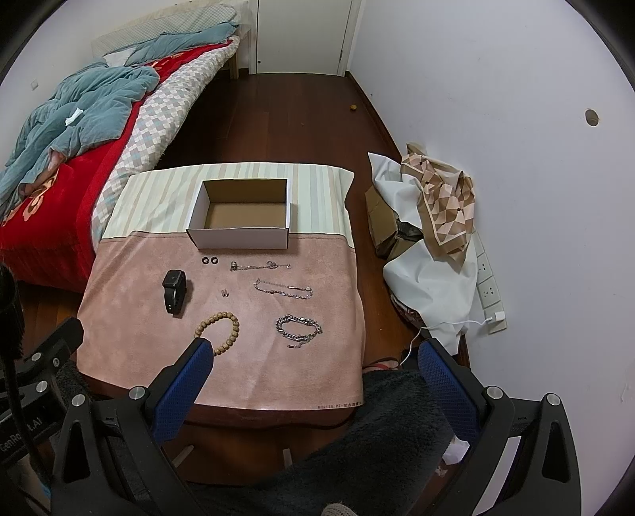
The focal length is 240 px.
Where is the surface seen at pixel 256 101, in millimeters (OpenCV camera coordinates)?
(-445, -1252, 1471)

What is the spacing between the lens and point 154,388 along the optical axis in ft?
0.21

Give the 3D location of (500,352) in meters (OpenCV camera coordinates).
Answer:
(0.613, 0.275, 0.608)

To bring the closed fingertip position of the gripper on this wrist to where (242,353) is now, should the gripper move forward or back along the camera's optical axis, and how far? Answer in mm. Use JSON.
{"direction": "forward", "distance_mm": 241}

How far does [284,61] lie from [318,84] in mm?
462

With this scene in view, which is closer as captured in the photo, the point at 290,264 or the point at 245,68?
the point at 290,264

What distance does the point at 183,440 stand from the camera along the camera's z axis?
0.59 m

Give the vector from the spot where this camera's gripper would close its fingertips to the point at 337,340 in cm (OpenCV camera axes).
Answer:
(3.5, 8.3, 26.9)

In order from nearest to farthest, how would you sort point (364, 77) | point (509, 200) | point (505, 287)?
1. point (509, 200)
2. point (505, 287)
3. point (364, 77)

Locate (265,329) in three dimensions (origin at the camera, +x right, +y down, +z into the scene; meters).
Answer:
(-0.083, 0.099, 0.392)

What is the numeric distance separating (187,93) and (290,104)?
934 millimetres

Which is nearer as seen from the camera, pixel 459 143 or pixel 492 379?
pixel 492 379

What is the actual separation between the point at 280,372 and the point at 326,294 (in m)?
0.16

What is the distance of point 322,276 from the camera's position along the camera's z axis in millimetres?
445

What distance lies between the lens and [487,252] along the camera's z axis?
68.3 centimetres

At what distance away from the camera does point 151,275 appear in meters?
0.40

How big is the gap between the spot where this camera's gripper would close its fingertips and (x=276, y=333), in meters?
0.28

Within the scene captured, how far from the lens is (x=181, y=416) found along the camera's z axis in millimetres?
71

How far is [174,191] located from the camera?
19.21 inches

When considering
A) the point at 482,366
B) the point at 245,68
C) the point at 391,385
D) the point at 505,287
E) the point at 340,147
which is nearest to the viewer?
the point at 391,385

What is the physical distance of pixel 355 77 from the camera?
5.572 feet

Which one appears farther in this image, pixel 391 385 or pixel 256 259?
pixel 256 259

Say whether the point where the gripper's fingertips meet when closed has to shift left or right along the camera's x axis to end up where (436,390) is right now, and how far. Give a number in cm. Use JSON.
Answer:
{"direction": "right", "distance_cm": 5.1}

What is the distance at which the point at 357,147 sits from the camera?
1324 mm

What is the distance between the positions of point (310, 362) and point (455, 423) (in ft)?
1.08

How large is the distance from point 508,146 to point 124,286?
3.504ft

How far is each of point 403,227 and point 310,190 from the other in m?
0.47
